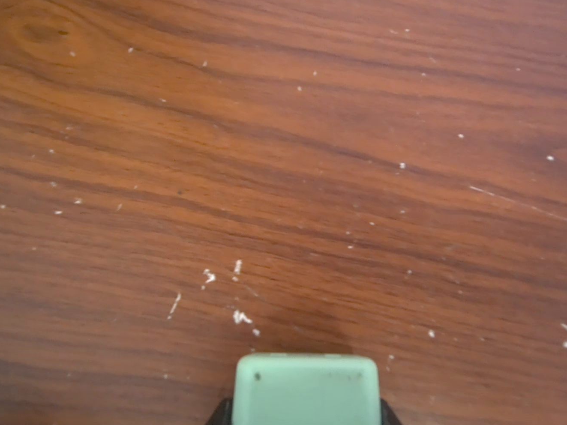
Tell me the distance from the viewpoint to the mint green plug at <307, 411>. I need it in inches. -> I'd say 2.7 in.
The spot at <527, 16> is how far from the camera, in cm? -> Roughly 14.7 cm.
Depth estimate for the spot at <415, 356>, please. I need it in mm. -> Roughly 100 mm from the viewpoint.
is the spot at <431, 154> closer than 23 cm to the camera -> yep
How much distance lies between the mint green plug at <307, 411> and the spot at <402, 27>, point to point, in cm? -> I'd say 16.0 cm.
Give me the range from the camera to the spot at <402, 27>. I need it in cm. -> It's about 14.6 cm away.
